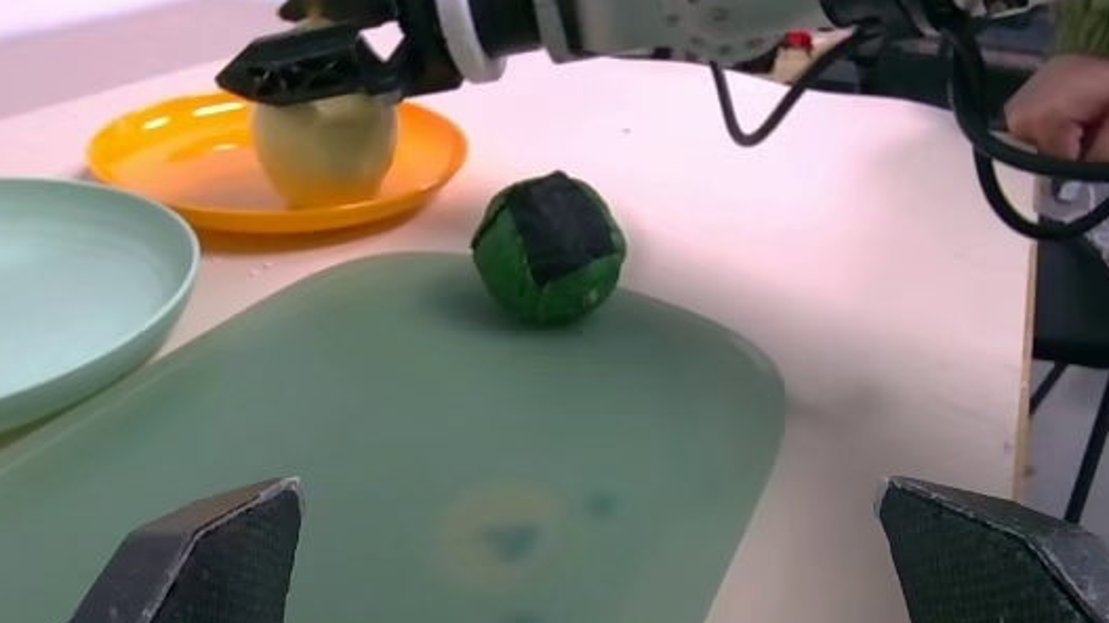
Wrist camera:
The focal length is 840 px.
From the image, the width of the pale fruit at pixel column 327, row 152 is estimated at 6.6 centimetres.
